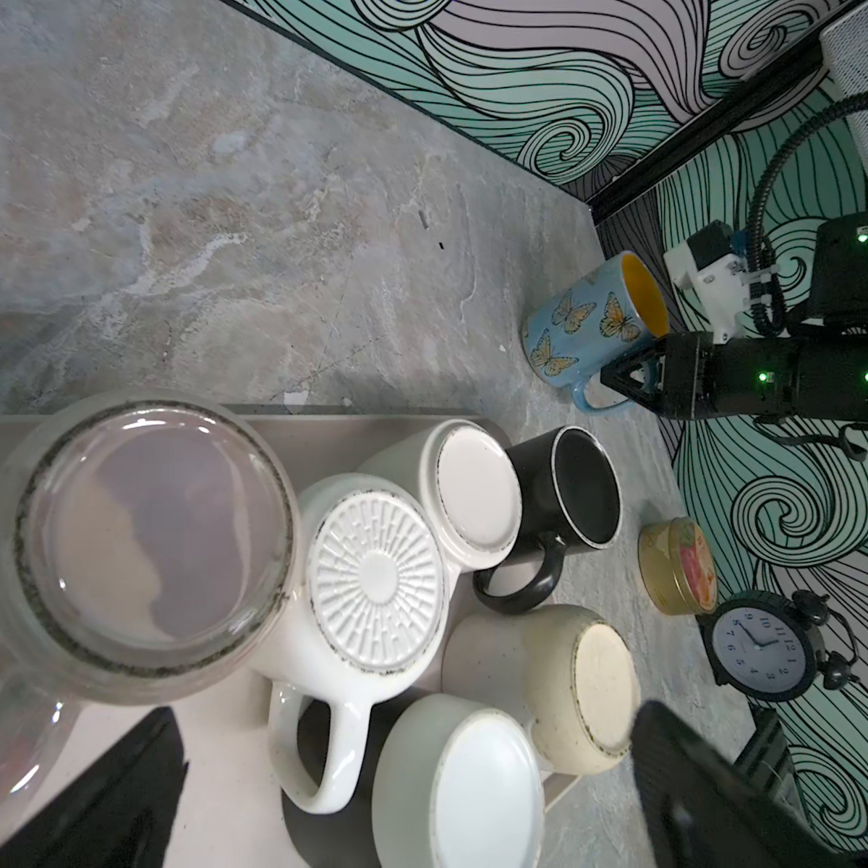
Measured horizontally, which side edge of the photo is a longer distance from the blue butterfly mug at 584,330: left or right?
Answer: left
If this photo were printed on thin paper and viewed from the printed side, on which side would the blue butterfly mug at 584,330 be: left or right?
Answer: right
